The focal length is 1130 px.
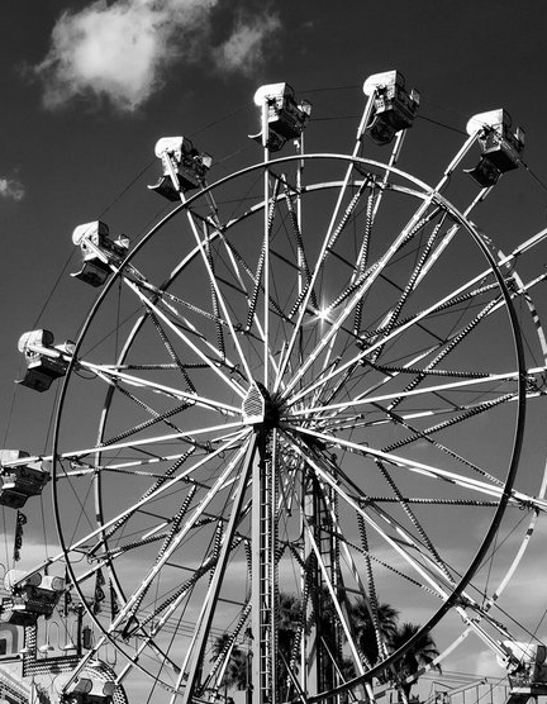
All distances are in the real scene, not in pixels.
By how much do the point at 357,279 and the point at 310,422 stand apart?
293 centimetres

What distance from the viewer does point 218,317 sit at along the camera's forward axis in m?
22.7

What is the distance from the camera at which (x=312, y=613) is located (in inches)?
858

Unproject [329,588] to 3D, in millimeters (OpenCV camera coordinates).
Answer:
(1060, 4439, 21187)

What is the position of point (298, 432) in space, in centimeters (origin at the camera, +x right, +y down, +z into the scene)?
(44, 144, 2027)

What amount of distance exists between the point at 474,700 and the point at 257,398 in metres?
9.71

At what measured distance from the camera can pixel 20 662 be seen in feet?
117

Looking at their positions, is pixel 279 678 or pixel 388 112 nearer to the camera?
pixel 279 678

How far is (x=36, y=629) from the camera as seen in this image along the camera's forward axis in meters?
35.9

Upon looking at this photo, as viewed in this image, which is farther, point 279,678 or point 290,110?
point 290,110

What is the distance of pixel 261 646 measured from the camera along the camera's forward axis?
18222 millimetres

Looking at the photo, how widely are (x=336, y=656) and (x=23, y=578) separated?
6.92m

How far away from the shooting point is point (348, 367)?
21.1m

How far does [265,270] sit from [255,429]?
3.51 m

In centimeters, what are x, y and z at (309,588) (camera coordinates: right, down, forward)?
(70, 460, 2198)

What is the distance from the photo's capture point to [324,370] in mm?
21808

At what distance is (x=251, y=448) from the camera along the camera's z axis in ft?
65.1

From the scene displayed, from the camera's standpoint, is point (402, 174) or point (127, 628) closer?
point (402, 174)

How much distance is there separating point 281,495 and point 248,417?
300 centimetres

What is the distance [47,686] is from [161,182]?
17724 millimetres

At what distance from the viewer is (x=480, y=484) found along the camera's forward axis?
18870 millimetres
